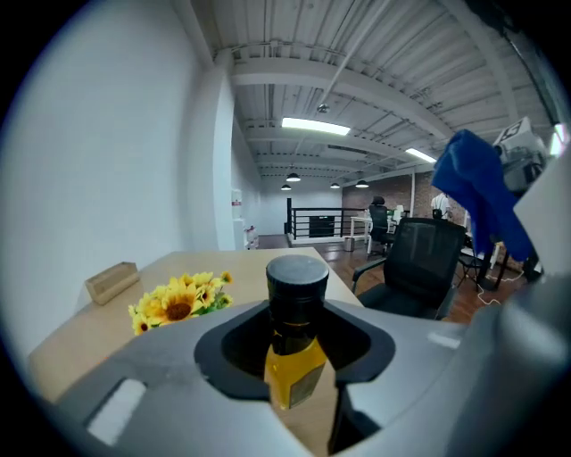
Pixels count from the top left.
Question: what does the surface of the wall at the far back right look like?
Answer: it looks like reddish-brown brick.

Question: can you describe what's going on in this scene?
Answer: a dark gripper is around a yellow bottle with a black top, over a light wooden table with some sunflowers on it. behind it is an open office-like space with black chairs, desks and a white ceiling with exposed beams and lights. something blue hangs off white equipment on the right.

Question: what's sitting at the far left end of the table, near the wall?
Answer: a small tan tray or box

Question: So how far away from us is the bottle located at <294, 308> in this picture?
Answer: 8 cm.

